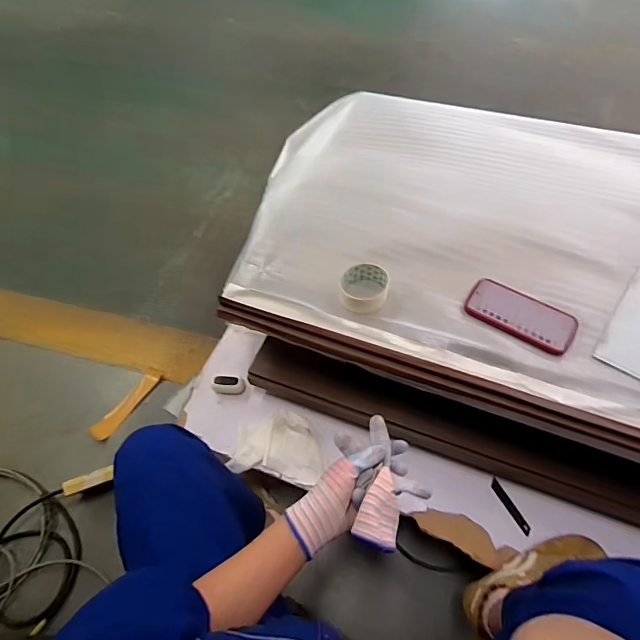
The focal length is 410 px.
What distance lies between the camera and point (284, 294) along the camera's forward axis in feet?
2.43

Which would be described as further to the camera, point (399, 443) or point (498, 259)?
point (498, 259)

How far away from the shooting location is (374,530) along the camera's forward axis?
1.429 ft

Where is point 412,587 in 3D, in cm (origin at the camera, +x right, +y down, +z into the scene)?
(19.5, 55.9, 84.9)

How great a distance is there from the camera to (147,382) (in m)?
1.16

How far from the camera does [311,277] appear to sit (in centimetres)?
75.2

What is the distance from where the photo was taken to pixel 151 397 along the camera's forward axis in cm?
115.0

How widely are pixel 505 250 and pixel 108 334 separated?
1.52 meters

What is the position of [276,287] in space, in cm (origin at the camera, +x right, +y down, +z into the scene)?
(-8.0, -6.0, 75.1)

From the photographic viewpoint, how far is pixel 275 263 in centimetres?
77.7

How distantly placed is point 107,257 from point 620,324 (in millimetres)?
1857

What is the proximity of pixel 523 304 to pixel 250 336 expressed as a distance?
22.73 inches

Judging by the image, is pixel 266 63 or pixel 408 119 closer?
pixel 408 119

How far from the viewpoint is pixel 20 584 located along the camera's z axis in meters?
0.93

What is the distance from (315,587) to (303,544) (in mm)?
509

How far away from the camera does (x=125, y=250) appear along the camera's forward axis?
183.1 cm

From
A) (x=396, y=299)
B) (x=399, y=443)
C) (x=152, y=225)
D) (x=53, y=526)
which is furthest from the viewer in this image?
(x=152, y=225)

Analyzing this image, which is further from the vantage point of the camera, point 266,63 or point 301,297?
point 266,63

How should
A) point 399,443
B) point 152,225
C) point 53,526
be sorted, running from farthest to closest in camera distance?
1. point 152,225
2. point 53,526
3. point 399,443

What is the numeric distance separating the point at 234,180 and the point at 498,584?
61.14 inches

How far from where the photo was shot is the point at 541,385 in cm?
60.0

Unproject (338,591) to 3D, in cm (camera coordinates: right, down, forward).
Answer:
(4.0, 57.4, 85.6)

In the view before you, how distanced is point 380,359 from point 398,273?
174mm
